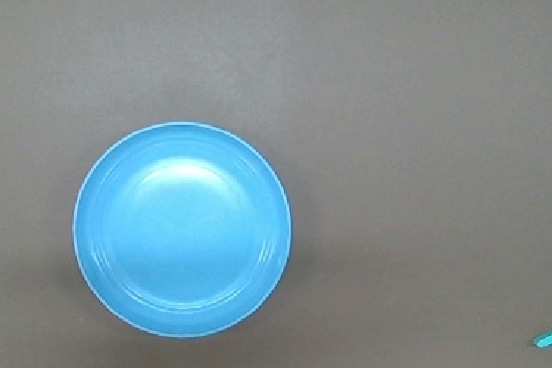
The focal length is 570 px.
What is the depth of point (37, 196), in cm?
53.4
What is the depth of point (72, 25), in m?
0.51
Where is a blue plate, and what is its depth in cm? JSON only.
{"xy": [181, 227], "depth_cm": 53.5}
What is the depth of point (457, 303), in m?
0.56
